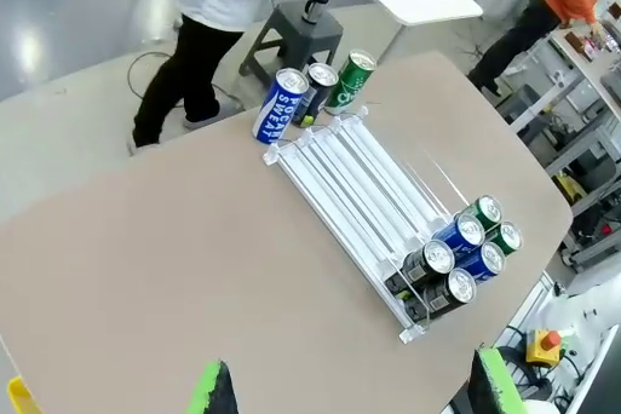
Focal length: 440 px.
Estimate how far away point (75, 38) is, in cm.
170.2
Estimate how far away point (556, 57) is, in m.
3.13
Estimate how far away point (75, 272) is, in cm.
51.1
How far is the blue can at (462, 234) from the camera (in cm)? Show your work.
Real span ≈ 6.0 cm
Endpoints: (449, 246), (480, 221)
Span in pixels = √((480 − 449)² + (246 − 221)²) = 40 px
Depth = focal length × real span / span in pixels = 440 × 6.0 / 40 = 66.0 cm
